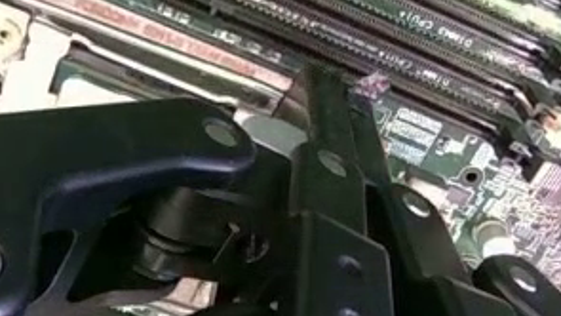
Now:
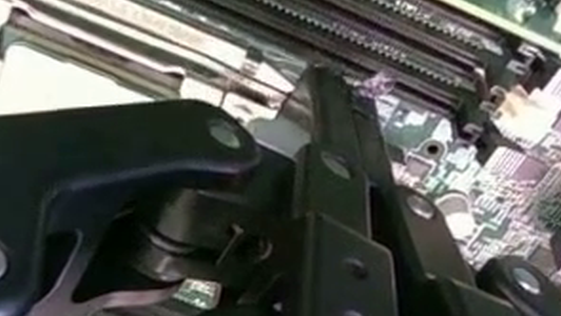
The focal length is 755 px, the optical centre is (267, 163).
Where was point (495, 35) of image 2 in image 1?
[534, 58]
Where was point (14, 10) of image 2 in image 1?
[72, 43]
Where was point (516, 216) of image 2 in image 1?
[551, 242]
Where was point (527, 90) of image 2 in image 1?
out of view
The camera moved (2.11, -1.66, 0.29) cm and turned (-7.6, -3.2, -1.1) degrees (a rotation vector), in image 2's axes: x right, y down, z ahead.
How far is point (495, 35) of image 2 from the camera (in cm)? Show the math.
Same point in image 1: (534, 58)
Lens distortion: small
Corrected for the turn = (534, 58) rotated by (7.6, 3.2, 1.1) degrees = (594, -44)
Disparity in x = 594 - 495 = 99 px
Pixels from centre = 594 - 267 = 327 px
Depth = (focal length · move right - pixels from centre · move ahead) / disparity = (755 · 2.11 - 327 · 0.29) / 99 = (1593.05 - 94.83) / 99 = 1498.22 / 99 = 15.1 cm
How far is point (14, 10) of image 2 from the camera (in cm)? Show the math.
Same point in image 1: (72, 43)
Lens distortion: small
Corrected for the turn = (72, 43) rotated by (7.6, 3.2, 1.1) degrees = (115, -64)
Disparity in x = 115 - 14 = 101 px
Pixels from centre = 115 - 267 = -152 px
Depth = (focal length · move right - pixels from centre · move ahead) / disparity = (755 · 2.11 - (-152) · 0.29) / 101 = (1593.05 - (-44.08)) / 101 = 1637.13 / 101 = 16.2 cm
